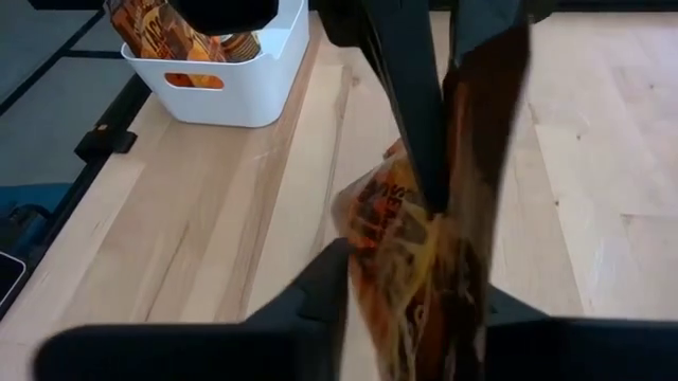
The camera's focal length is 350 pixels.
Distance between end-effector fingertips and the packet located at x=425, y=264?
~0.029 metres
